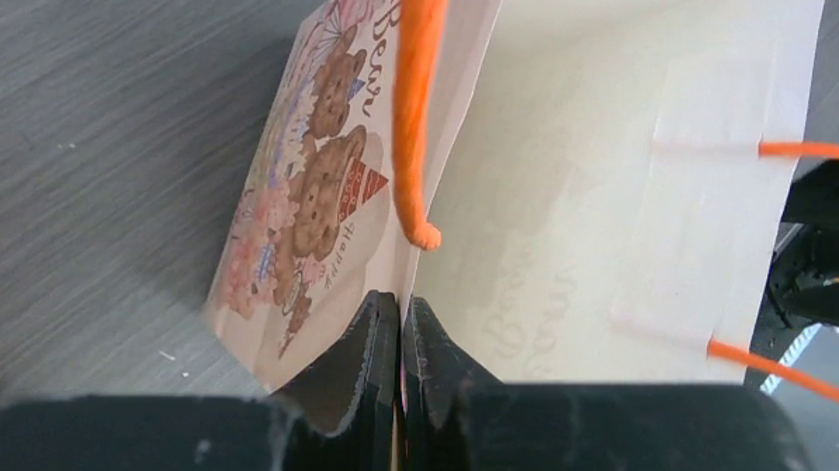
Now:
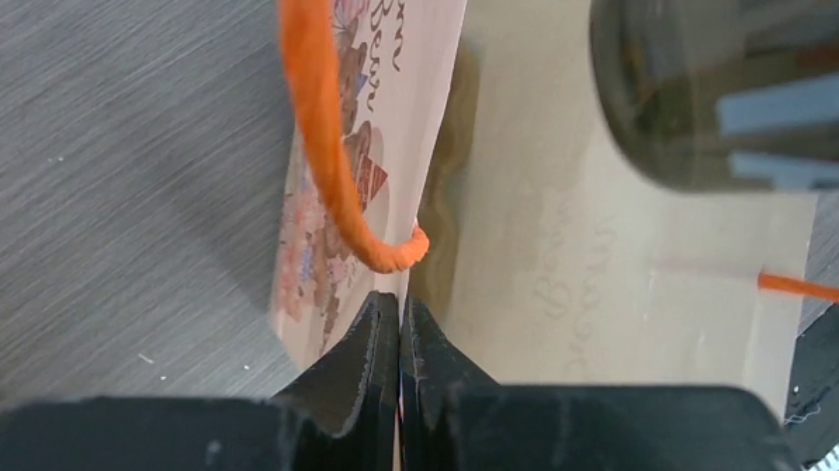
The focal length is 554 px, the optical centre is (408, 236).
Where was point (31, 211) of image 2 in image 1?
[40, 201]
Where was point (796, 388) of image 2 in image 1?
hidden
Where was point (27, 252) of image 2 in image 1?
[36, 246]
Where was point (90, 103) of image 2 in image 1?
[104, 86]
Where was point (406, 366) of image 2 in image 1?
on the gripper
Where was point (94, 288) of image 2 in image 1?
[111, 284]
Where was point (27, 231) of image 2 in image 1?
[35, 223]
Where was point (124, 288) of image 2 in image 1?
[143, 283]
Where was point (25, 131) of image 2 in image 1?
[32, 114]
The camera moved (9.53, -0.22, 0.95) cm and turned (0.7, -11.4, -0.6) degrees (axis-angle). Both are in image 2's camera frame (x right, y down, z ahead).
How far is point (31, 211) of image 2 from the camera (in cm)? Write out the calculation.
Match in image 1: (40, 201)
Lens distortion: small
Without the rotation = (40, 201) rotated by (-0.7, 11.4, 0.6) degrees = (182, 208)
Shift in x = 182 - 31 = 151 px
Pixels from centre = 182 - 408 = -226 px
Depth = (focal length × move right - pixels from centre × move ahead) / shift = (554 × 9.53 - (-226) × 0.95) / 151 = (5279.62 - (-214.7)) / 151 = 5494.32 / 151 = 36.4 cm
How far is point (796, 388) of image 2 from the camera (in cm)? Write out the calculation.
Match in image 1: hidden, so can't triangulate
Depth by eye ≈ 49.8 cm
